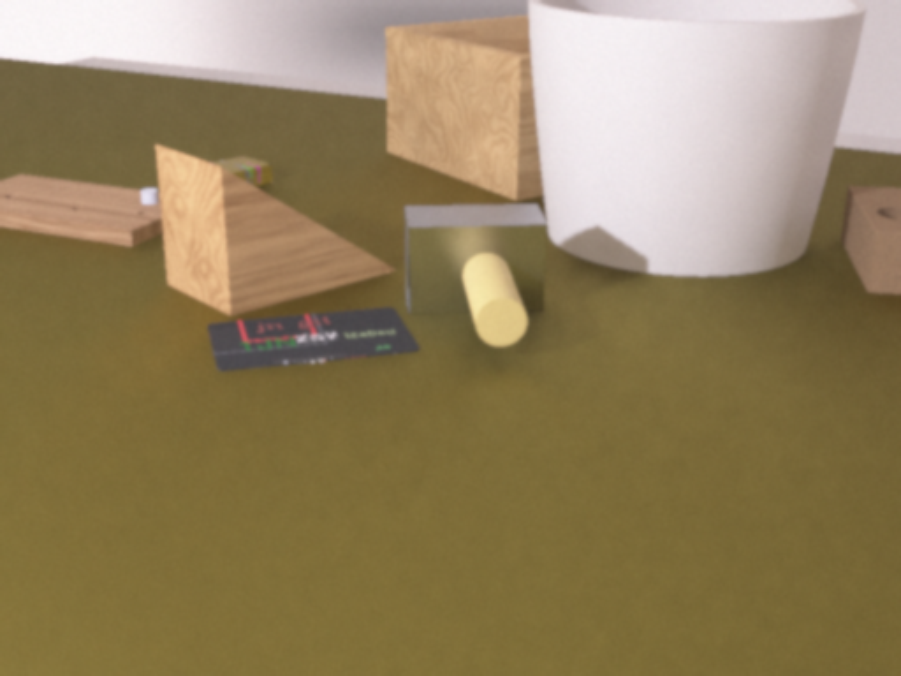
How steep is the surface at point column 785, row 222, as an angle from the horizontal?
82 degrees.
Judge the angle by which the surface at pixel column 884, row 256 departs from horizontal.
89 degrees.
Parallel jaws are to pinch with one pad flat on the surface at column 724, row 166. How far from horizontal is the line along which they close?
7 degrees.
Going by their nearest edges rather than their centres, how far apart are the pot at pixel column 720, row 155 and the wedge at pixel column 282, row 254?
9.4 cm.
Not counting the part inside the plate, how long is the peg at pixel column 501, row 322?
5.9 cm.
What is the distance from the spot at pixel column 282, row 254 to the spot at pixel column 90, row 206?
18.1 cm.
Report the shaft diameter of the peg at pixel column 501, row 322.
2.1 cm.
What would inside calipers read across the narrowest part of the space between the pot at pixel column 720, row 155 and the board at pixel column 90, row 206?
19.8 cm.
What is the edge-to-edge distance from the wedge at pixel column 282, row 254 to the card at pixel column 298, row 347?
0.9 cm.
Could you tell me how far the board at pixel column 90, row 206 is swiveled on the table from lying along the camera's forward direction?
67 degrees.
